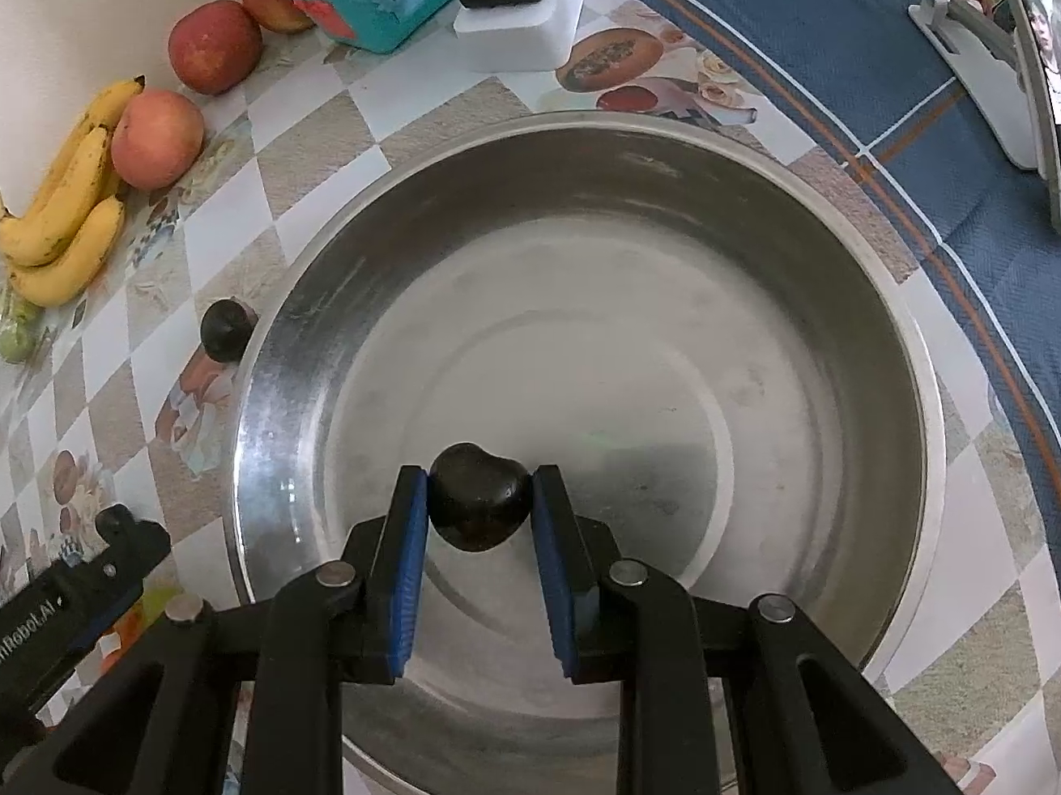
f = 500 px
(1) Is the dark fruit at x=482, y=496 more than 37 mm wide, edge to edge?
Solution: no
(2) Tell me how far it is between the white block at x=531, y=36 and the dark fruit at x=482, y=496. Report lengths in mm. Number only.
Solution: 188
